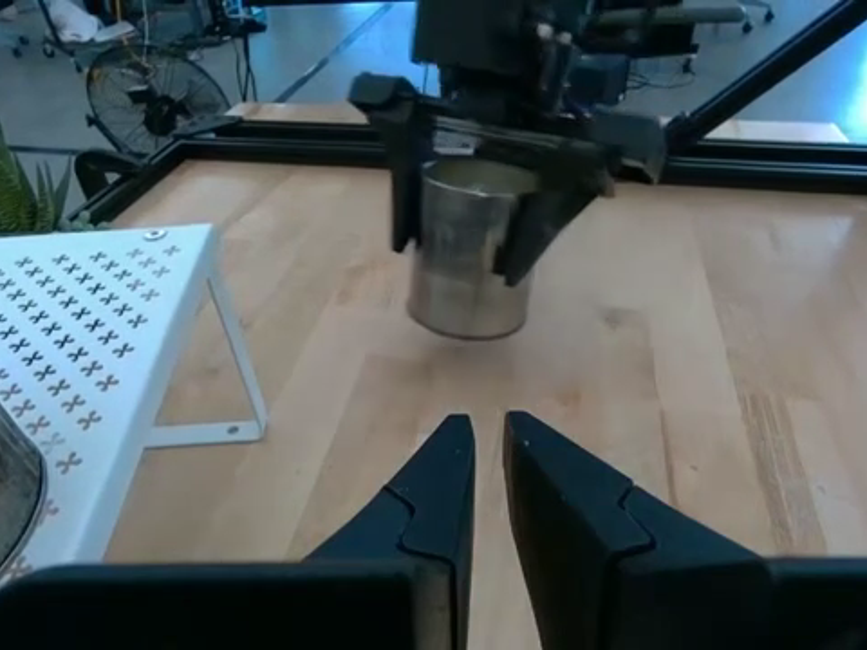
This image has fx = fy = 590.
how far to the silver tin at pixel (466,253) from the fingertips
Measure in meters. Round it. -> 0.22
